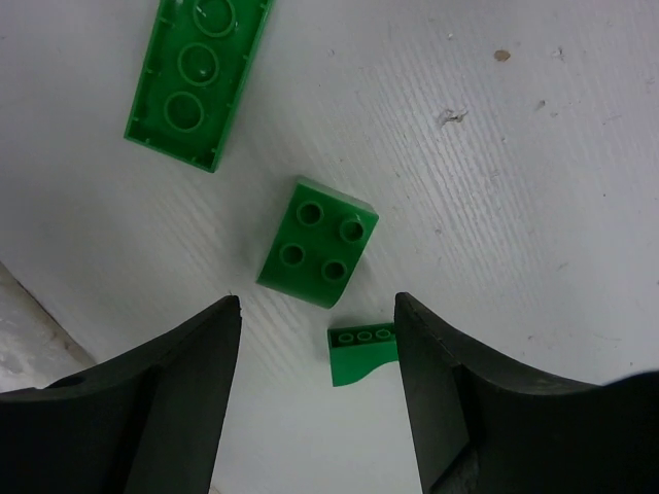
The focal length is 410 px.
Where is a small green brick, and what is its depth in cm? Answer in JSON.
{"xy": [325, 228], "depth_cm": 14.4}
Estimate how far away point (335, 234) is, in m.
0.145
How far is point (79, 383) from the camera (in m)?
0.073
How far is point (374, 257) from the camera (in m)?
0.170
